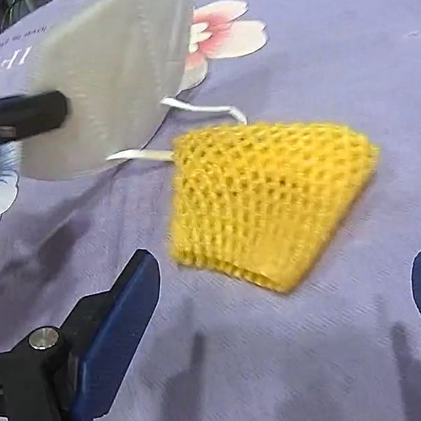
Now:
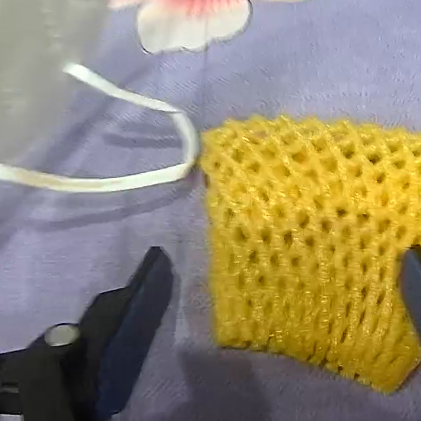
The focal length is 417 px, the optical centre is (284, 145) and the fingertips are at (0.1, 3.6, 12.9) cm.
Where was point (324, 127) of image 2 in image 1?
[247, 127]
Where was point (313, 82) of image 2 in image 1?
[249, 109]
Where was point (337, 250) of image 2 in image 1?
[252, 199]
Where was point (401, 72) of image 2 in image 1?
[313, 93]
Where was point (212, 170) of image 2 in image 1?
[177, 158]
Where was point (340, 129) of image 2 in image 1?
[257, 127]
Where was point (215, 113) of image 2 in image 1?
[181, 133]
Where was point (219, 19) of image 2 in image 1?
[186, 75]
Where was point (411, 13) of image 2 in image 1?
[329, 50]
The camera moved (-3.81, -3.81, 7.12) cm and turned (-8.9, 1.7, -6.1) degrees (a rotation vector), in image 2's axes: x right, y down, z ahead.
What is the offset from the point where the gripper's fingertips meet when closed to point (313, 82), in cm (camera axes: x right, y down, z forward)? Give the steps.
Match in image 1: (249, 109)
Lens distortion: small
With the camera's turn undone = (249, 109) rotated by (8.9, -1.7, 6.1) degrees = (243, 38)
Shift in x = 243 − 313 = -70 px
Pixels from centre = 243 − 284 = -41 px
Depth = (focal length × move right − pixels from centre × move ahead) ÷ shift = (417 × (-3.81) − (-41) × 7.12) ÷ (-70) = (-1588.77 − (-291.92)) ÷ (-70) = -1296.85 ÷ (-70) = 18.5 cm
Right of the camera = (x − centre x) × depth ÷ focal length = (313 − 284) × 18.5 ÷ 417 = 1.3 cm
Down from the camera = (y − centre y) × depth ÷ focal length = (82 − 145) × 18.5 ÷ 417 = -2.8 cm
From the fingertips = (right, down, depth) − fingertips = (1.3, -2.8, 18.5) − (0.1, 3.6, 12.9) = (1.2, -6.4, 5.6) cm
Between the fingers? no
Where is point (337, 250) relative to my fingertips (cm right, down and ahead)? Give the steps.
Match in image 1: (252, 199)
Lens distortion: small
With the camera's turn undone = (252, 199) rotated by (8.9, -1.7, 6.1) degrees = (238, 130)
Shift in y = 130 − 250 = -120 px
Pixels from centre = 130 − 145 = -15 px
Depth = (focal length × move down − pixels from centre × move ahead) ÷ shift = (417 × (-3.81) − (-15) × 7.12) ÷ (-120) = (-1588.77 − (-106.8)) ÷ (-120) = -1481.97 ÷ (-120) = 12.3 cm
Right of the camera = (x − centre x) × depth ÷ focal length = (337 − 284) × 12.3 ÷ 417 = 1.6 cm
Down from the camera = (y − centre y) × depth ÷ focal length = (250 − 145) × 12.3 ÷ 417 = 3.1 cm
From the fingertips = (right, down, depth) − fingertips = (1.6, 3.1, 12.3) − (0.1, 3.6, 12.9) = (1.5, -0.5, -0.6) cm
Between the fingers? yes
